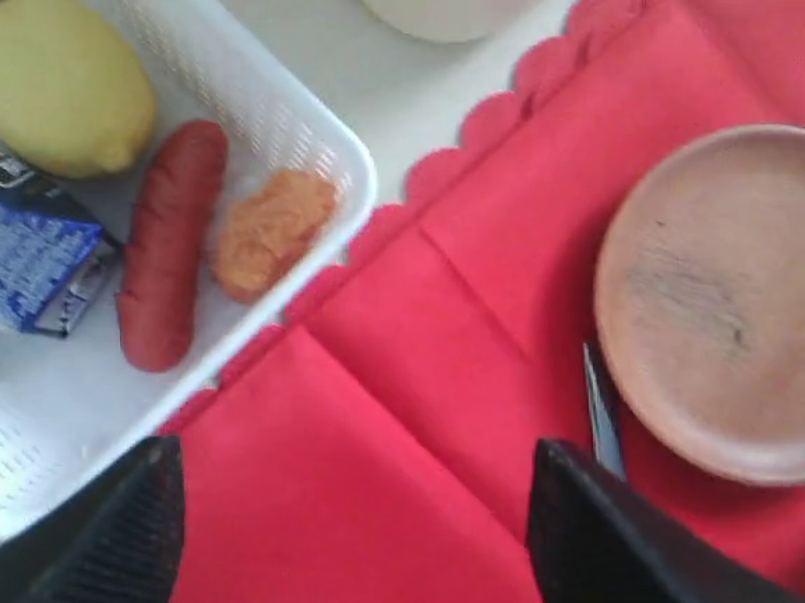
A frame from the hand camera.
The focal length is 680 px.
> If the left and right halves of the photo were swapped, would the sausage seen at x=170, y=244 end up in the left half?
no
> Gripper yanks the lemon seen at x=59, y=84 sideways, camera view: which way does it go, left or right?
right
